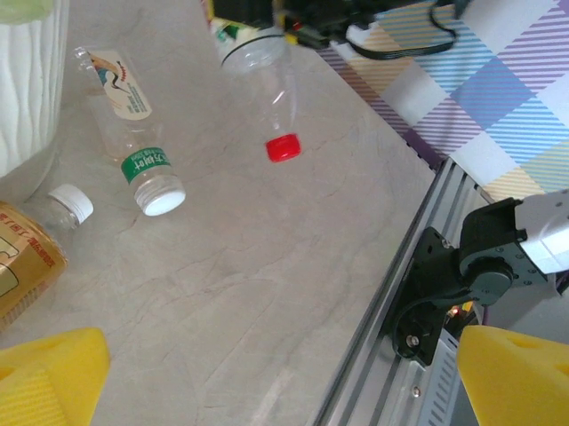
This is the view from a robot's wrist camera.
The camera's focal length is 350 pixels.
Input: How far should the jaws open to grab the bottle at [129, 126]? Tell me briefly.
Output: I'd put it at 51 mm.
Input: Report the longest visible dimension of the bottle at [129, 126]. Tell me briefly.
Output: It's about 157 mm long.
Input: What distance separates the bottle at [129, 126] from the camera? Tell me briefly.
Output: Estimated at 294 mm.
